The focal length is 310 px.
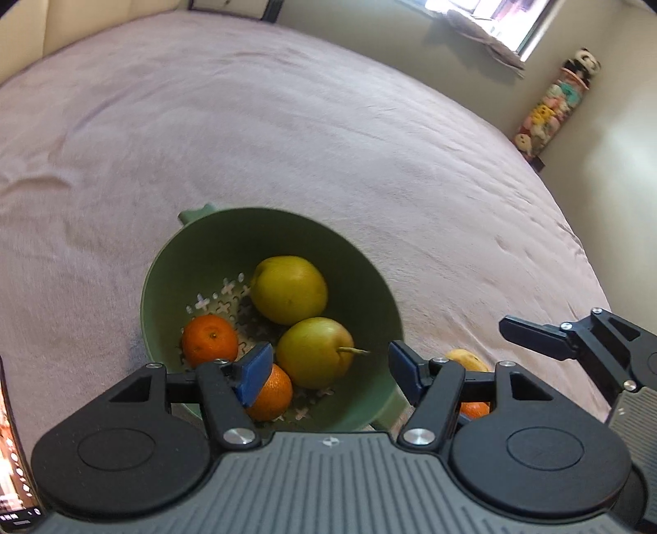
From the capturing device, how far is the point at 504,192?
2.475ft

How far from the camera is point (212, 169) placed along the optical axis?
0.369 meters

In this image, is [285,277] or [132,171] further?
[132,171]

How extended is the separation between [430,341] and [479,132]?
1128 mm

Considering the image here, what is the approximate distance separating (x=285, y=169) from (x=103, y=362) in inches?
13.59

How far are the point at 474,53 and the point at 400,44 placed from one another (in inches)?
21.83

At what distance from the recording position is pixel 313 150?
19.08 inches

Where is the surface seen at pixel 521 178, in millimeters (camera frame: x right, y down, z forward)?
(721, -369, 957)

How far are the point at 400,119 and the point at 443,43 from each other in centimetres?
159.5

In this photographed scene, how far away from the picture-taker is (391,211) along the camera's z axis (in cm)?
46.0

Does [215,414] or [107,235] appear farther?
[107,235]

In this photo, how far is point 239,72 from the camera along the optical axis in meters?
0.601

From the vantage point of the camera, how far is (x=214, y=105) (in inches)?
18.48

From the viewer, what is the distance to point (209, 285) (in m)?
0.264

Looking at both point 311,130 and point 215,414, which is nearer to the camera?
point 215,414

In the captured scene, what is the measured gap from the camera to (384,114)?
725 millimetres

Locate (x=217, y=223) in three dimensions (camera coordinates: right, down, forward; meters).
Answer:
(-0.092, -0.043, 0.236)

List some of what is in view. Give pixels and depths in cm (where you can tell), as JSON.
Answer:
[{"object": "green colander bowl", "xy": [369, 287], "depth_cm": 27.1}, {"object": "bed", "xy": [287, 123], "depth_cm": 51.4}, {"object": "yellow fruit", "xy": [466, 357]}]
